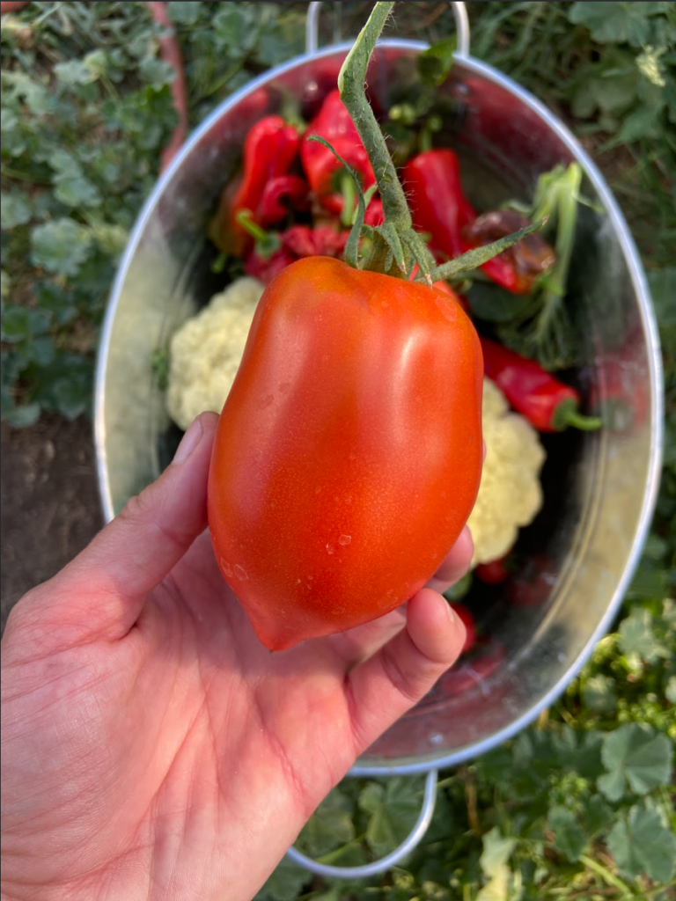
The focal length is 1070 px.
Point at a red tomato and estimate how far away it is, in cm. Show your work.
Position in the image: (343, 449)
Opposite edges: (295, 643), (386, 275)
Span in pixels = √((386 − 295)² + (643 − 275)²) = 379 px
Actual span ≈ 9.8 cm
Depth = focal length × actual span ÷ span in pixels = 1070 × 9.8 ÷ 379 = 27.7 cm
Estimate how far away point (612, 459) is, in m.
0.39
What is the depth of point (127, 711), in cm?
32.5
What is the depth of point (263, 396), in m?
0.28
